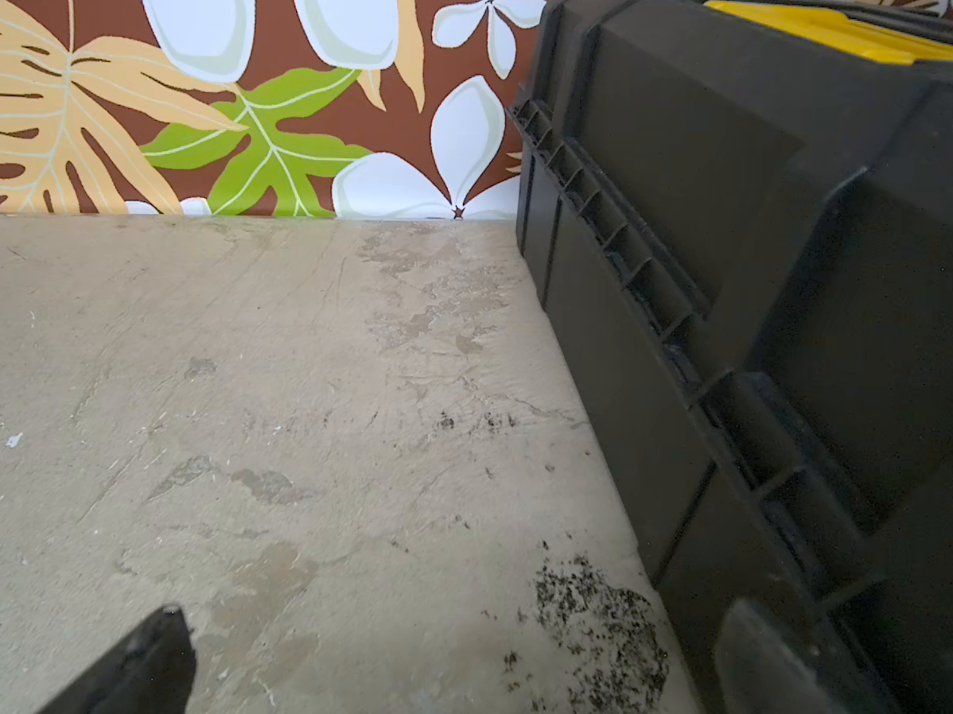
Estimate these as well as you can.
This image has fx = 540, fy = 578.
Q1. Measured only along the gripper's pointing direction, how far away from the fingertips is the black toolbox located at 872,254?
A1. Estimated 0.051m.

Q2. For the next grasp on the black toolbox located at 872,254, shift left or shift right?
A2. For the black toolbox located at 872,254, it's right.

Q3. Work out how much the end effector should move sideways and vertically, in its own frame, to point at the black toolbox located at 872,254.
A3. The gripper should go 0.092m right and 0.048m up.

